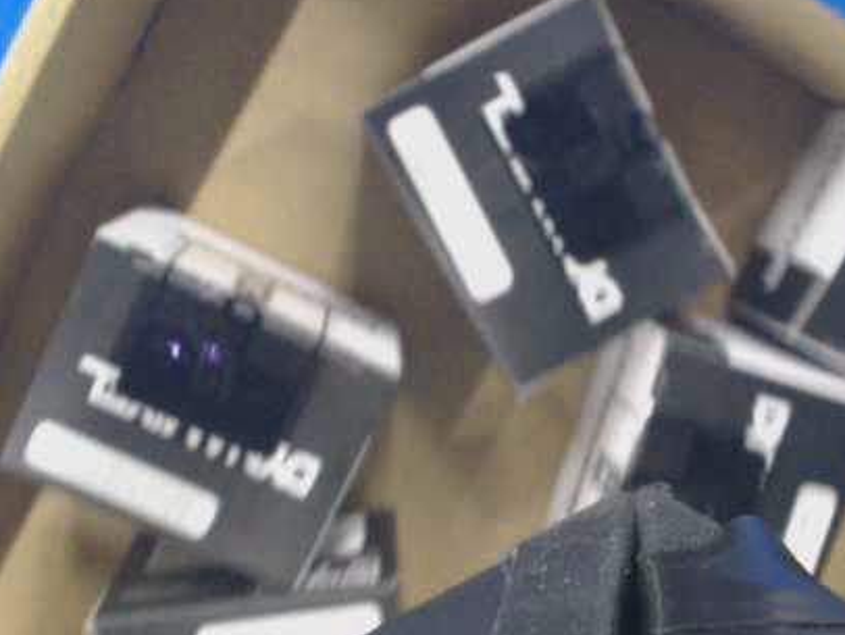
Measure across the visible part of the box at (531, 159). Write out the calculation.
Real size ≈ 5.8 cm
Edges: (472, 40), (618, 332)
Size in pixels = √((618 - 472)² + (332 - 40)²) = 326 px
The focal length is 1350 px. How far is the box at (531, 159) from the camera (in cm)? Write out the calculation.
Distance = focal length × real size / size in pixels = 1350 × 5.8 / 326 = 24.0 cm
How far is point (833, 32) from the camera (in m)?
0.239
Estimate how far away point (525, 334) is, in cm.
25.3
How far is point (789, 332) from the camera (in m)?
0.266
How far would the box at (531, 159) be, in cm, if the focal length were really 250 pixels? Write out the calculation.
Distance = focal length × real size / size in pixels = 250 × 5.8 / 326 = 4.4 cm
